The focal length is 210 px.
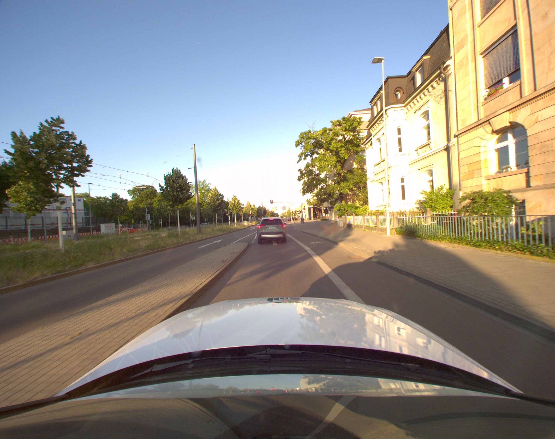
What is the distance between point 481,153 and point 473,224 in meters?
5.05

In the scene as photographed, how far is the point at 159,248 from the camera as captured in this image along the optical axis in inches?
461

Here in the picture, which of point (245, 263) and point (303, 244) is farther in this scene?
point (303, 244)

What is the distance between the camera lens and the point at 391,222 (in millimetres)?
12516

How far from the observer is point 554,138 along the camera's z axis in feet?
24.6

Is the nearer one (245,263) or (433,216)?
(245,263)

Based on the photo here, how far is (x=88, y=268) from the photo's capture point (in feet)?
23.6

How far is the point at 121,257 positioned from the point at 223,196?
20250 millimetres

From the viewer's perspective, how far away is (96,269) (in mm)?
7380

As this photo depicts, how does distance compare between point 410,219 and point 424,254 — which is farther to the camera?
point 410,219

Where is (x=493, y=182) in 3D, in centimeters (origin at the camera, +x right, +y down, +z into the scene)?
(1013, -167, 993)

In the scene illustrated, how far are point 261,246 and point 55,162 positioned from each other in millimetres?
9567

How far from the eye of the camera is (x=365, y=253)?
796 cm

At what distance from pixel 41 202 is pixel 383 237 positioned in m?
29.9

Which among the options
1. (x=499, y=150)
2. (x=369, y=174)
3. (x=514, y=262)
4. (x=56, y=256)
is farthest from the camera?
(x=369, y=174)

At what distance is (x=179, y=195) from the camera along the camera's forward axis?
17.8m

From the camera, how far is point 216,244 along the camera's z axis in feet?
46.1

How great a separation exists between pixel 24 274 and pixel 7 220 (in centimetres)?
5127

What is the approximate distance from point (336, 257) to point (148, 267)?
22.4ft

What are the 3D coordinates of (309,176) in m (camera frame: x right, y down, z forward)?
(3.65, -5.40, 27.30)

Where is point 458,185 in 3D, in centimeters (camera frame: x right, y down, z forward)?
(1000, -182, 1174)

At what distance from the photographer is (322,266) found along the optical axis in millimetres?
6525

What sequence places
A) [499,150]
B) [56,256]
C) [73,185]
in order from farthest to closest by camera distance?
[499,150] > [73,185] > [56,256]
